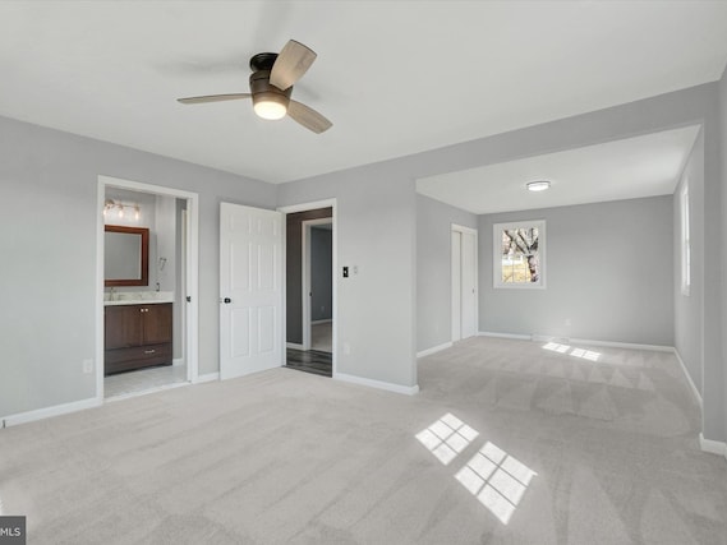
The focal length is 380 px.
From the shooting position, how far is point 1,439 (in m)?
2.66

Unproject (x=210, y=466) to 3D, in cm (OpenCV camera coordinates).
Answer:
(-97, 123, 235)

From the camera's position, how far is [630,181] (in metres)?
5.25

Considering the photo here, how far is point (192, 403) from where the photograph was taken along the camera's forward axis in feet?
11.5

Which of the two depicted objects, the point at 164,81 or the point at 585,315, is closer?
the point at 164,81

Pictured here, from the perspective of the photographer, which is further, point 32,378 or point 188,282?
point 188,282

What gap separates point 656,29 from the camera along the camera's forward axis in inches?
82.0

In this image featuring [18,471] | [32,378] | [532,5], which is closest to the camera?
[532,5]

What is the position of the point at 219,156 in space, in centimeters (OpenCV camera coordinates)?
(-155, -124, 398)

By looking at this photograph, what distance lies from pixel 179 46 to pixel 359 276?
2.85 meters

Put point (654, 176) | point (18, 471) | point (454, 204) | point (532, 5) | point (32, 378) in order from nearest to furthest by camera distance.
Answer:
point (532, 5) → point (18, 471) → point (32, 378) → point (654, 176) → point (454, 204)

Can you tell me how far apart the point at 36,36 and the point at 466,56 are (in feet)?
7.87

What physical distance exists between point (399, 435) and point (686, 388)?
3411 millimetres

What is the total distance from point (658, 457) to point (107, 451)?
372cm

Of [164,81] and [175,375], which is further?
[175,375]

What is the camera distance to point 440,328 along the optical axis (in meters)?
6.23

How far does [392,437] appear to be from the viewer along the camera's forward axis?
9.36 ft

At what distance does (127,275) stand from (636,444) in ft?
18.9

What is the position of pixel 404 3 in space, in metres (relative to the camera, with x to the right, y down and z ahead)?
(0.19, -1.28, 1.81)

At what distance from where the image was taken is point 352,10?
6.07ft

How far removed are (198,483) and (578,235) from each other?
6961 millimetres

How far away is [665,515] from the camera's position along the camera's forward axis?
1985 millimetres

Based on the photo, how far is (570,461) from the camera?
8.35ft
